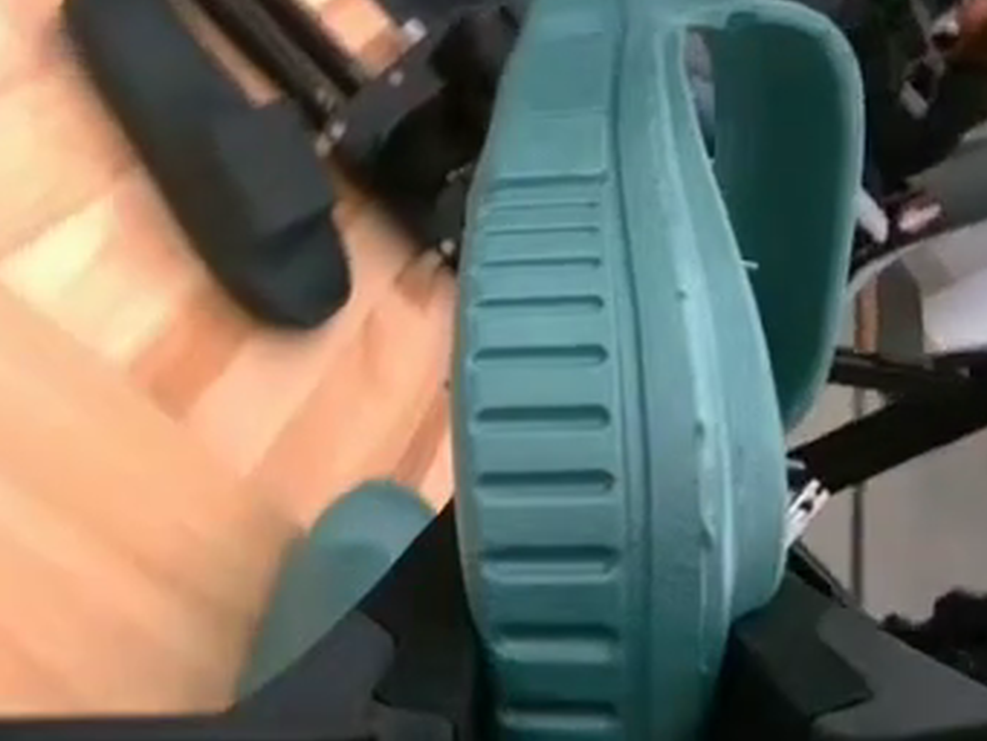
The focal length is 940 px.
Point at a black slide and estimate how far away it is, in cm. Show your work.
Pixel: (230, 151)
Endpoints: (151, 178), (278, 98)
Size in the image = √((278 − 151)² + (178 − 98)²) = 150 px
Real size ≈ 8.7 cm
Distance from the camera = focal length × real size / size in the image = 940 × 8.7 / 150 = 54.5 cm
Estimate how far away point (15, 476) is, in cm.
35.6
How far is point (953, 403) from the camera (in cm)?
64.3
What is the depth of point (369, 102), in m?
0.68
